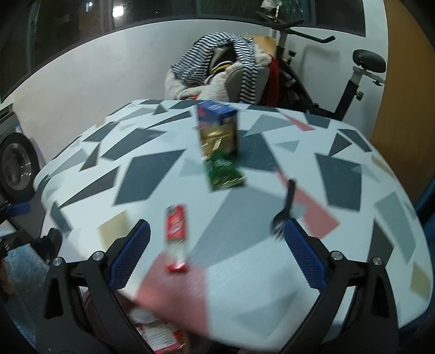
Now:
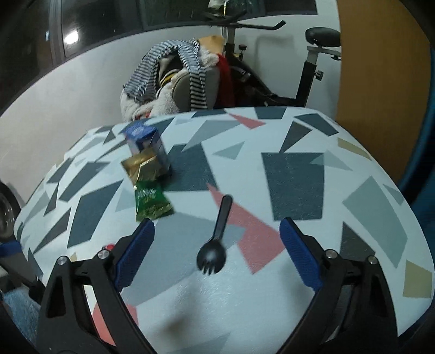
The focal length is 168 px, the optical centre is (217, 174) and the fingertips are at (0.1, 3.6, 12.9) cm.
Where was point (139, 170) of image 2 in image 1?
[219, 141]
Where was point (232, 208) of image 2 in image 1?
[296, 189]
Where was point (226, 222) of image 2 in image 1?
[292, 200]
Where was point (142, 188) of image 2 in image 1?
[217, 158]
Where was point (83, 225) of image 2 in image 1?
[137, 184]
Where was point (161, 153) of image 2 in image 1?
[236, 132]
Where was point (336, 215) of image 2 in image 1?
[369, 212]
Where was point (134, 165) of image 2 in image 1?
[211, 136]
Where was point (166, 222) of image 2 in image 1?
[238, 192]
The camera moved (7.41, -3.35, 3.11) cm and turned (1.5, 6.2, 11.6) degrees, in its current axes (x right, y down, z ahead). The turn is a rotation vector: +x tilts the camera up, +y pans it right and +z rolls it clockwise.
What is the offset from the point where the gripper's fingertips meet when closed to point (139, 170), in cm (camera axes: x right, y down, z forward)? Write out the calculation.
Match in image 1: (219, 141)
Lens distortion: too large to triangulate
Depth by eye: about 21.5 cm
Right of the camera: about -10.9 cm
Down from the camera: about -0.5 cm
Offset = (right, down, depth) - fingertips = (-10.9, -0.5, 21.5) - (0.1, 3.6, 12.9) = (-11.0, -4.1, 8.6) cm
Would the fingertips close on that exact spot? no
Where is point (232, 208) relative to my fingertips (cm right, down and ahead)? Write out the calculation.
Match in image 1: (296, 189)
Lens distortion: too large to triangulate
Depth by eye: about 20.3 cm
Right of the camera = (x - centre x) * depth / focal length = (232 - 217) * 20.3 / 168 = 1.8 cm
Down from the camera = (y - centre y) * depth / focal length = (208 - 174) * 20.3 / 168 = 4.1 cm
Offset = (right, down, depth) - fingertips = (1.8, 4.1, 20.3) - (0.1, 3.6, 12.9) = (1.7, 0.5, 7.4) cm
Would the fingertips close on that exact spot? no
